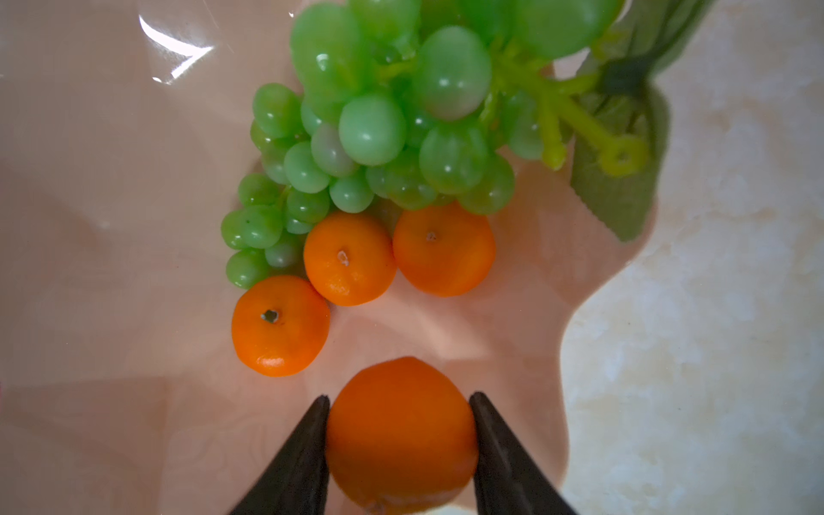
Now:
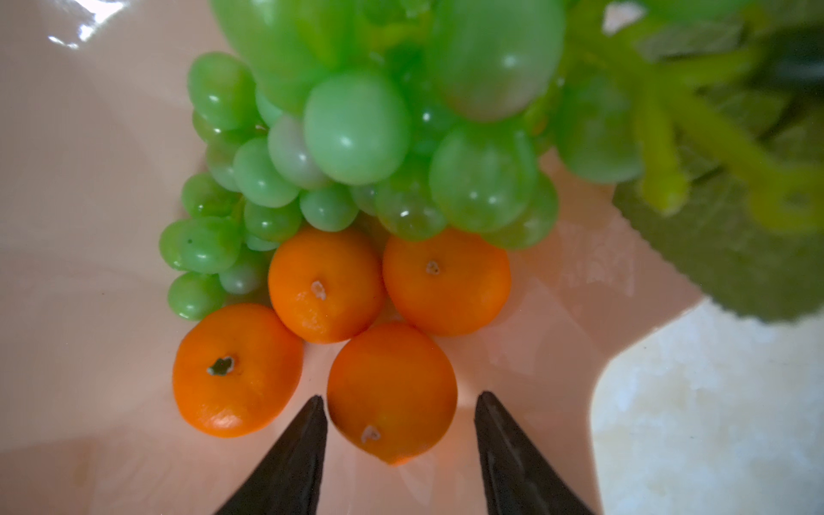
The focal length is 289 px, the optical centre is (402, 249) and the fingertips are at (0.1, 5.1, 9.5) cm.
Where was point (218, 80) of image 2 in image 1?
[273, 102]
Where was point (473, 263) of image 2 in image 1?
[462, 231]
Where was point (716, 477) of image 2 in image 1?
[707, 449]
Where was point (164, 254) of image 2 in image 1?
[224, 235]
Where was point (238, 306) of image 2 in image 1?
[280, 276]
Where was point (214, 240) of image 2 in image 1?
[264, 222]
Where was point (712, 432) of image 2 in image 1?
[699, 404]
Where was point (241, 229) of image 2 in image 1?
[283, 216]
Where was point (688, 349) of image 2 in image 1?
[670, 326]
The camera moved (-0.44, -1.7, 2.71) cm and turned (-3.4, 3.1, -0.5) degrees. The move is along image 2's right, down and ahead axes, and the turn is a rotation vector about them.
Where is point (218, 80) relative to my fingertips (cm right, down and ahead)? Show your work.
Match in image 1: (273, 102)
Lens distortion: small
Corrected for the turn = (273, 102) rotated by (3.4, -3.1, 0.5) degrees = (250, 74)
Parallax in x = 250 - 218 = 32 px
Pixels from centre = 250 - 402 = -152 px
Depth = (focal length × move right - pixels from centre × move ahead) / parallax = (289 × (-0.44) - (-152) × 2.71) / 32 = (-127.16 - (-411.92)) / 32 = 284.76 / 32 = 8.9 cm
Right of the camera ≈ -5.7 cm
Down from the camera ≈ -4.8 cm
From the fingertips = (right, down, depth) - fingertips = (-5.7, -4.8, 8.9) - (0.1, 5.1, 9.5) = (-5.8, -9.9, -0.6) cm
If I closed now, would that point be between the fingertips? no
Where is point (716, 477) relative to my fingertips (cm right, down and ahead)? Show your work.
Match in image 1: (707, 449)
Lens distortion: small
Corrected for the turn = (707, 449) rotated by (3.4, -3.1, 0.5) degrees = (664, 418)
Parallax in y = 418 - 477 = -59 px
Pixels from centre = 418 - 249 = 169 px
Depth = (focal length × move down - pixels from centre × move ahead) / parallax = (289 × (-1.7) - 169 × 2.71) / (-59) = (-491.3 - 457.99) / (-59) = -949.29 / (-59) = 16.1 cm
Right of the camera ≈ 17.6 cm
Down from the camera ≈ 11.9 cm
From the fingertips = (right, down, depth) - fingertips = (17.6, 11.9, 16.1) - (0.1, 5.1, 9.5) = (17.5, 6.8, 6.6) cm
If I closed now, would that point be between the fingertips? no
